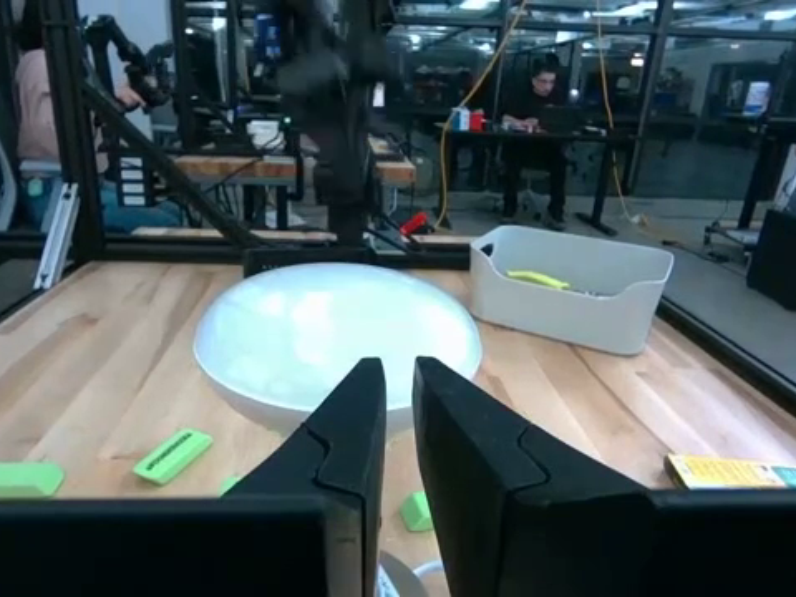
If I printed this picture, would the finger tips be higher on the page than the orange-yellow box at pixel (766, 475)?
Yes.
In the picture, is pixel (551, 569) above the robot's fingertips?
No.
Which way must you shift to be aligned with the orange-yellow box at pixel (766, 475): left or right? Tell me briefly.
Looks like right.
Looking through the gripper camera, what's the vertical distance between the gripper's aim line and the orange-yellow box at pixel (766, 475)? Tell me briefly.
Should be 179 mm down.
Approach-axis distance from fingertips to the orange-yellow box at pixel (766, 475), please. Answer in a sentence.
The orange-yellow box at pixel (766, 475) is 194 mm ahead.
